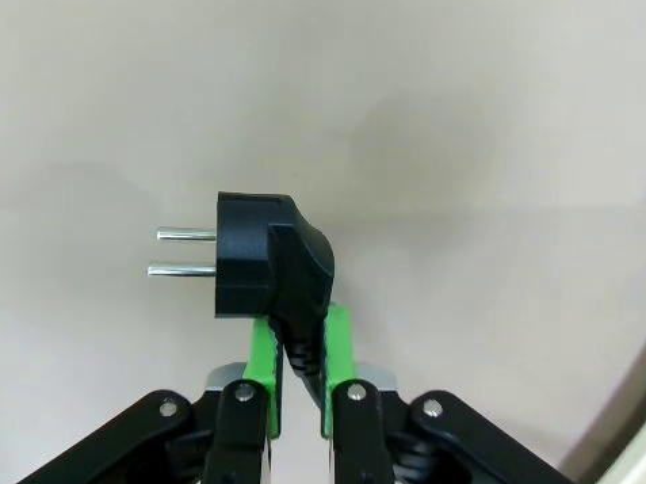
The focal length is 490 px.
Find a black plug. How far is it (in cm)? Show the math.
Position in the image: (274, 259)
Endpoints: (238, 316), (308, 223)
Span in pixels = sqrt((308 - 238)**2 + (316 - 223)**2) = 116 px
True span ~ 3.0 cm
Depth = focal length * true span / span in pixels = 490 * 3.0 / 116 = 12.7 cm
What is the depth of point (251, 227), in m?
0.121
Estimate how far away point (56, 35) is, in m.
0.186
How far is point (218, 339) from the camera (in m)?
0.224
